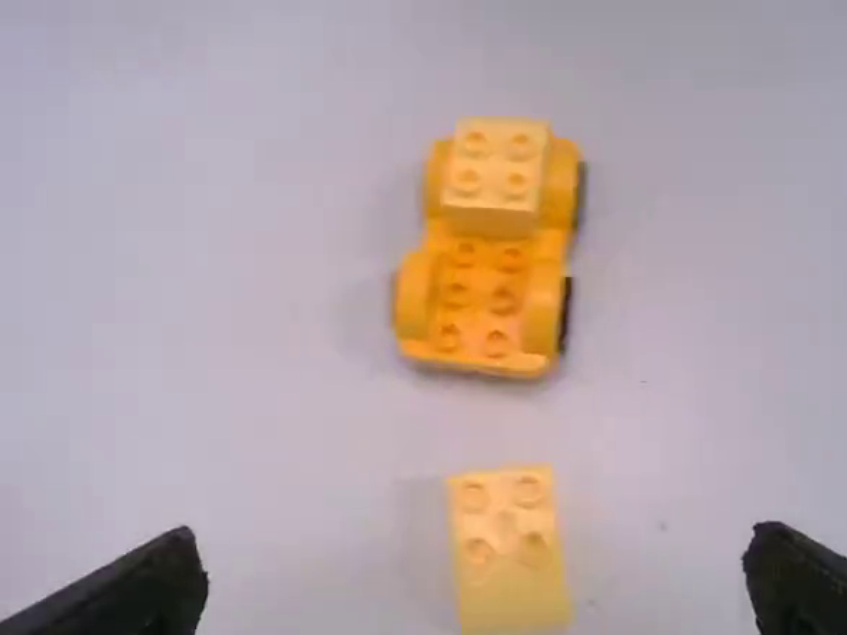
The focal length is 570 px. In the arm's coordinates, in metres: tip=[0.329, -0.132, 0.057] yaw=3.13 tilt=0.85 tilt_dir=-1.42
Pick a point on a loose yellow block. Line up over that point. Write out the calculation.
Loose yellow block: pixel (512, 592)
Spot straight below the gripper: (523, 564)
Gap right in the image ~ -0.004 m
Gap up in the image ~ -0.007 m
Image right, in the arm's axes = (cos(yaw), sin(yaw)) = (cos(3.13), sin(3.13)) = (-1.000, 0.012)
Image up, in the arm's axes = (-sin(yaw), cos(yaw)) = (-0.012, -1.000)
Move = gap right * image right + gap up * image up = -0.004 * (-1.000, 0.012) + (-0.007) * (-0.012, -1.000) = (0.004, 0.007) m
New position = tip + move = (0.329, -0.132) + (0.004, 0.007) = (0.333, -0.125) m
Length of the move = sqrt(0.004**2 + 0.007**2) = 0.008 m
Lined up already (within 0.02 m)? 0.008 < 0.02, so yes
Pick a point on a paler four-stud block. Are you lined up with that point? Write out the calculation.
Paler four-stud block: pixel (495, 181)
Spot straight below the gripper: (523, 564)
Gap right in the image ~ -0.002 m
Gap up in the image ~ 0.118 m
Image right, in the arm's axes = (cos(yaw), sin(yaw)) = (cos(3.13), sin(3.13)) = (-1.000, 0.012)
Image up, in the arm's axes = (-sin(yaw), cos(yaw)) = (-0.012, -1.000)
Move = gap right * image right + gap up * image up = -0.002 * (-1.000, 0.012) + 0.118 * (-0.012, -1.000) = (0.001, -0.118) m
New position = tip + move = (0.329, -0.132) + (0.001, -0.118) = (0.330, -0.250) m
Length of the move = sqrt(0.001**2 + (-0.118)**2) = 0.118 m
Lined up (within 0.02 m)? 0.118 >= 0.02, so no
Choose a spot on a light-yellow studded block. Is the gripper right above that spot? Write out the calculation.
Light-yellow studded block: pixel (494, 211)
Spot straight below the gripper: (523, 564)
Gap right in the image ~ -0.003 m
Gap up in the image ~ 0.108 m
Image right, in the arm's axes = (cos(yaw), sin(yaw)) = (cos(3.13), sin(3.13)) = (-1.000, 0.012)
Image up, in the arm's axes = (-sin(yaw), cos(yaw)) = (-0.012, -1.000)
Move = gap right * image right + gap up * image up = -0.003 * (-1.000, 0.012) + 0.108 * (-0.012, -1.000) = (0.002, -0.108) m
New position = tip + move = (0.329, -0.132) + (0.002, -0.108) = (0.331, -0.240) m
Length of the move = sqrt(0.002**2 + (-0.108)**2) = 0.108 m
Lined up (within 0.02 m)? 0.108 >= 0.02, so no
